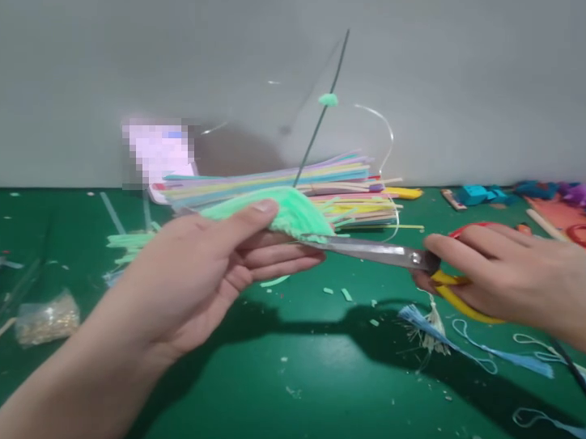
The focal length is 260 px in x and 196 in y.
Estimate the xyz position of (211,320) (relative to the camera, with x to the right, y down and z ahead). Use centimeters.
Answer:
(-4.5, 7.7, 14.8)

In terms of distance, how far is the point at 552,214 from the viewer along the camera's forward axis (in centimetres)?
47.9

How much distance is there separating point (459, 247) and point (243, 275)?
5.78 inches

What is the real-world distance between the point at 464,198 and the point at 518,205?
0.130 metres

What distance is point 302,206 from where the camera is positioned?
0.178m

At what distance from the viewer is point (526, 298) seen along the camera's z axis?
14.0cm

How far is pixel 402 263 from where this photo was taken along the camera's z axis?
0.176 m

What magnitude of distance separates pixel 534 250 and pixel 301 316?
0.796 ft

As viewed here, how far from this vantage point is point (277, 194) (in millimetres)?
179

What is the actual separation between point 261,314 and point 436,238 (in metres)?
0.227

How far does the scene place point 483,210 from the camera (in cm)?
48.7

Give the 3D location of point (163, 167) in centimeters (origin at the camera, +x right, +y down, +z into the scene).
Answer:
(-18.7, -10.0, 41.6)

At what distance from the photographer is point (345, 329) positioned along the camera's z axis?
0.927 ft

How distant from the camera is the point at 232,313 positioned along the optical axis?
0.298 m

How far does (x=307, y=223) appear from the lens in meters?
0.174

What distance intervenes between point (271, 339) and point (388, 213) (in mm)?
282

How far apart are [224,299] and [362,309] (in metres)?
0.208

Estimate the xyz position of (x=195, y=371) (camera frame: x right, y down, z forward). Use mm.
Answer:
(-92, 195, 247)
